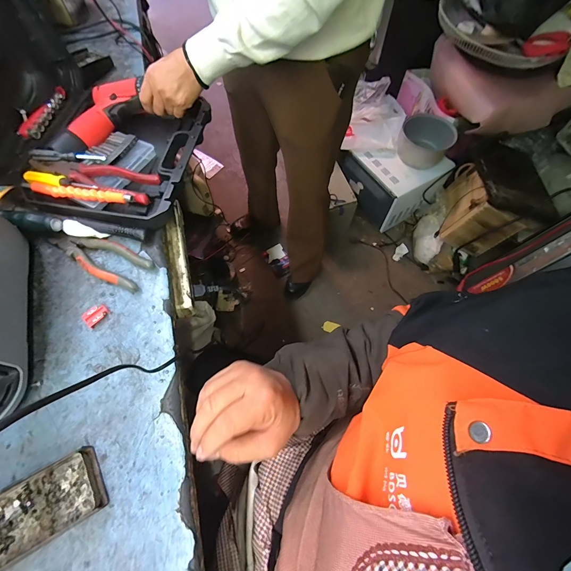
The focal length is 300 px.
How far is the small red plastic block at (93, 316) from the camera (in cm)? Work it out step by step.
Opposite edges: (85, 324), (105, 305)
Physical span across the line of sight ≈ 3.8 cm
Span in the image = √((105 - 85)² + (324 - 305)²) = 28 px
Distance = focal length × physical span / span in the image = 300 × 3.8 / 28 = 40.7 cm
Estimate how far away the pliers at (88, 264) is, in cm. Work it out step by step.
Opposite edges: (49, 242), (138, 287)
Physical span across the line of sight ≈ 14.9 cm
Span in the image = √((138 - 49)² + (287 - 242)²) = 100 px
Distance = focal length × physical span / span in the image = 300 × 14.9 / 100 = 44.7 cm
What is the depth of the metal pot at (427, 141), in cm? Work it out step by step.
Opposite edges: (397, 141), (456, 141)
Physical span across the line of sight ≈ 24.6 cm
Span in the image = 456 - 397 = 59 px
Distance = focal length × physical span / span in the image = 300 × 24.6 / 59 = 125.1 cm
